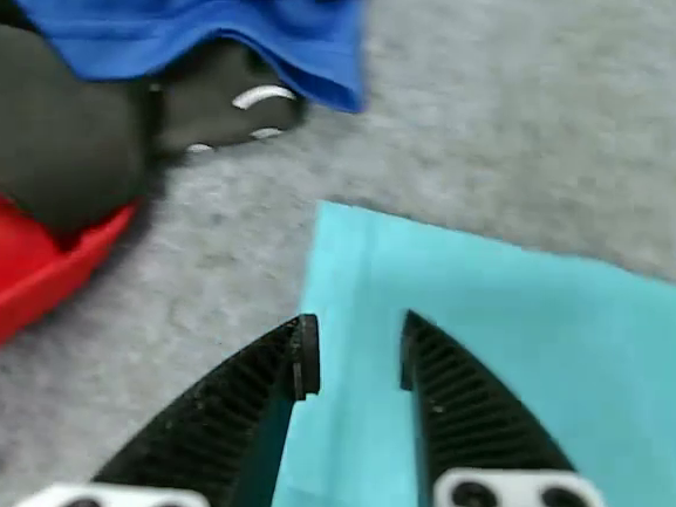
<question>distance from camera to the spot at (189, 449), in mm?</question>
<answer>Roughly 86 mm.</answer>
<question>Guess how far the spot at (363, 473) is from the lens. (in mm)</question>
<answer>Depth: 182 mm.</answer>
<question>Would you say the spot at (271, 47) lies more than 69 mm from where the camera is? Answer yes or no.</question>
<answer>Yes</answer>
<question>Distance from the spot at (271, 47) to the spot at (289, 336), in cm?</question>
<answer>Approximately 9.5 cm.</answer>
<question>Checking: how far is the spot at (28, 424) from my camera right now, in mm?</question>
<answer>It's roughly 173 mm from the lens.</answer>
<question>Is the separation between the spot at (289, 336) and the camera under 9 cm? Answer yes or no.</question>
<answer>No</answer>
